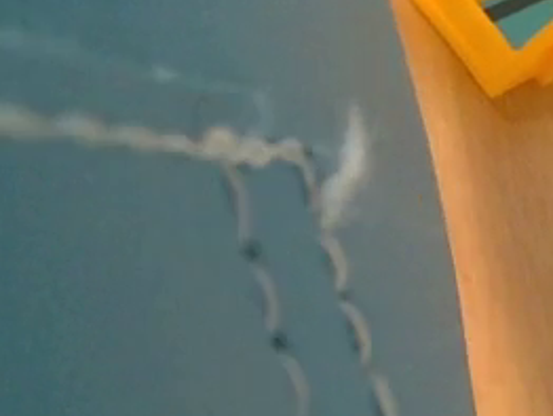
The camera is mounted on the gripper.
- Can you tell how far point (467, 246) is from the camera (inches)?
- Looks like 18.6 in.
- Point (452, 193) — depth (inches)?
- Point (452, 193) sits about 19.2 in away.
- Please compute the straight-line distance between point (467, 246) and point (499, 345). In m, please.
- The distance is about 0.060 m.
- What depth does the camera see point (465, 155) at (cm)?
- The camera is 50.0 cm from point (465, 155).
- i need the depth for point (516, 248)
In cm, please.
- Close to 47.4 cm.
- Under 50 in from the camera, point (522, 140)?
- yes
